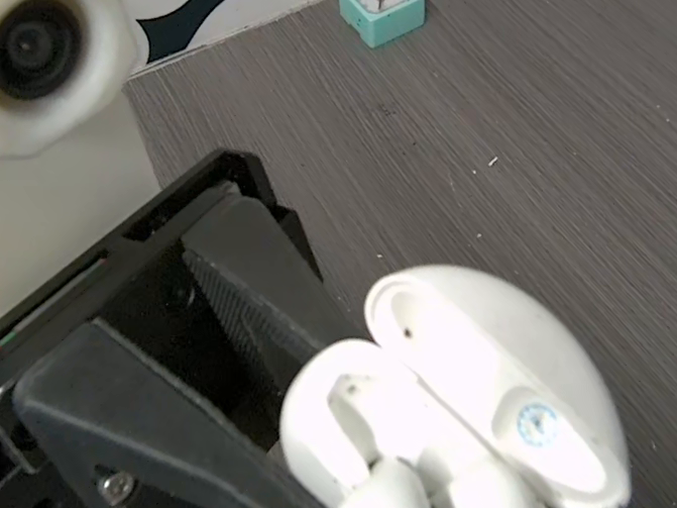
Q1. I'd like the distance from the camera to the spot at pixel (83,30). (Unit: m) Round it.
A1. It's about 0.12 metres away.

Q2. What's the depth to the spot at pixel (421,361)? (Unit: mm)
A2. Looks like 105 millimetres.

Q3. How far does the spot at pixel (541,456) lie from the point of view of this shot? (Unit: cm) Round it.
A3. 10 centimetres from the camera.

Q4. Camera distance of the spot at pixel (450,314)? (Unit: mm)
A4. Approximately 103 millimetres.

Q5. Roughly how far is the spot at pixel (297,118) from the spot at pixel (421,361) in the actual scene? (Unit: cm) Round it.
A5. About 47 centimetres, straight-line.

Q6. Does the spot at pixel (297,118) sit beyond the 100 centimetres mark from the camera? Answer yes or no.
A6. no

